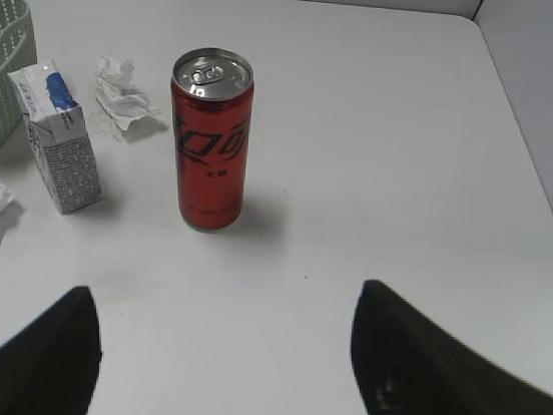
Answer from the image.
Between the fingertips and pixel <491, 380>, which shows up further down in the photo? In the photo, pixel <491, 380> appears further down.
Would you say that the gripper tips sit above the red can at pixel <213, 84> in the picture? No.
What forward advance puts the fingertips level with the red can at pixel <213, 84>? 22 cm in the pointing direction.
